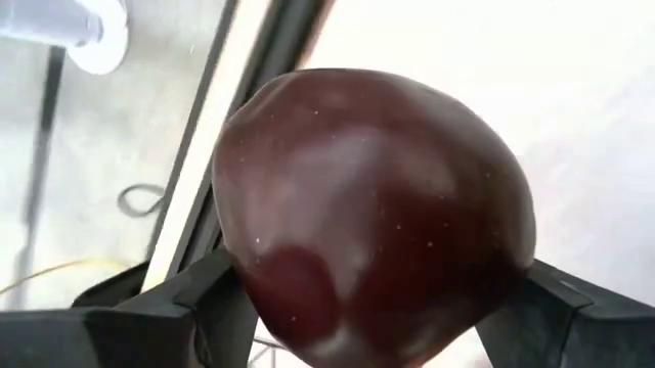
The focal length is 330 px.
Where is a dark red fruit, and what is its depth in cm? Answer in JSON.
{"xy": [374, 200], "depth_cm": 5.8}
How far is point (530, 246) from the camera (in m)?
0.070
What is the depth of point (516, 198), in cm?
6.6
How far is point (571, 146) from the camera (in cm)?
14.7
